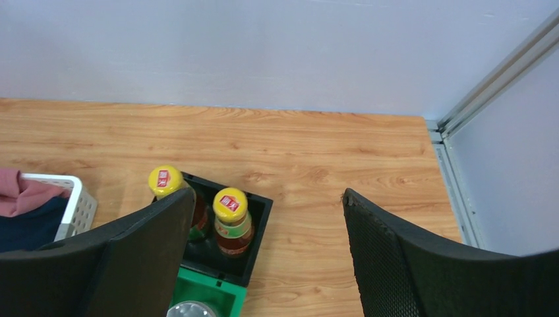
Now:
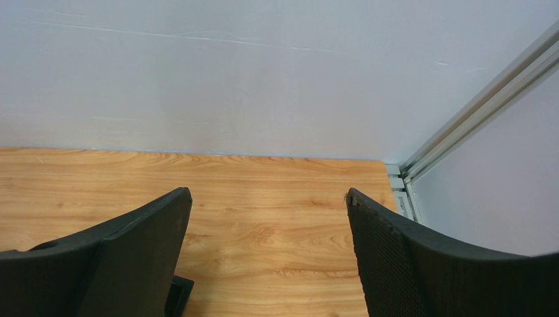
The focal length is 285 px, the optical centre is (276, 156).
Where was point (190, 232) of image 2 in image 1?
[257, 171]
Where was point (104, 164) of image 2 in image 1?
[181, 116]
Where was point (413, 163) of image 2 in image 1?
[449, 119]
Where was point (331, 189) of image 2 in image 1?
[377, 139]
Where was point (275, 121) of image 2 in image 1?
[330, 75]
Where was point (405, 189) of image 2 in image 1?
[443, 142]
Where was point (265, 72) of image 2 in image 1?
[329, 28]
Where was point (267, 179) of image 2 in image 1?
[320, 130]
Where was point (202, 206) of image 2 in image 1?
[265, 151]
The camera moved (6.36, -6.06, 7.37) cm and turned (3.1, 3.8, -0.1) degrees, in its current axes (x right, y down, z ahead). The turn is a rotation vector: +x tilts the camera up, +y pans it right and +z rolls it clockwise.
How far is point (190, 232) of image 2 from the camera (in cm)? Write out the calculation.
In image 1: (257, 171)
Lens distortion: small
Without the rotation = (257, 171) rotated by (-3.1, -3.8, 0.1) degrees = (238, 187)
Disparity in x = 238 - 190 = 48 px
Pixels from centre = 238 - 276 = -38 px
Depth = (focal length * move right - pixels from centre * move ahead) / disparity = (285 * 6.36 - (-38) * 7.37) / 48 = (1812.6 - (-280.06)) / 48 = 2092.66 / 48 = 43.6 cm
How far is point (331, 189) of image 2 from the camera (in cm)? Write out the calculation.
In image 1: (377, 139)
Lens distortion: small
Without the rotation = (377, 139) rotated by (-3.1, -3.8, 0.1) degrees = (356, 155)
Disparity in y = 155 - 189 = -34 px
Pixels from centre = 155 - 156 = -1 px
Depth = (focal length * move down - pixels from centre * move ahead) / disparity = (285 * (-6.06) - (-1) * 7.37) / (-34) = (-1727.1 - (-7.37)) / (-34) = -1719.73 / (-34) = 50.6 cm
